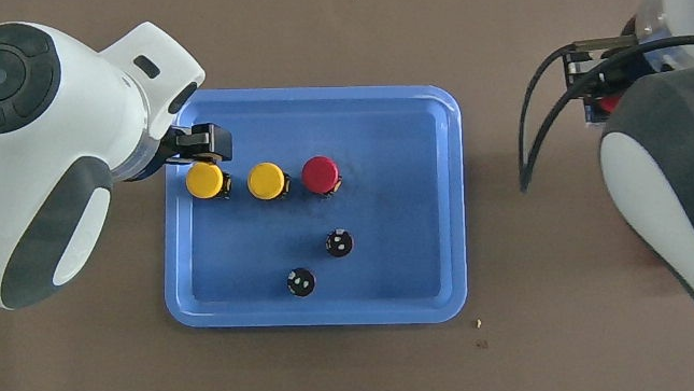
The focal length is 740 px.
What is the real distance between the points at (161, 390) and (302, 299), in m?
0.190
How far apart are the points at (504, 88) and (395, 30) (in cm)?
14.6
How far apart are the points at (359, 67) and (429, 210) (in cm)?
18.7
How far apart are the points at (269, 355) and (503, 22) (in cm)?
47.5
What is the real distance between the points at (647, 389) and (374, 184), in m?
0.381
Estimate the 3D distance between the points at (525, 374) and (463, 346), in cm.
7.6
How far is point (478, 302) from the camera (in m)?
0.838
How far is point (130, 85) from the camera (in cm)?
53.9
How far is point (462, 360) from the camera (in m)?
0.834
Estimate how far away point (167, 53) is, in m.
0.575
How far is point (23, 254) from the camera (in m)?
0.445
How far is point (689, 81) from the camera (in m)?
0.369
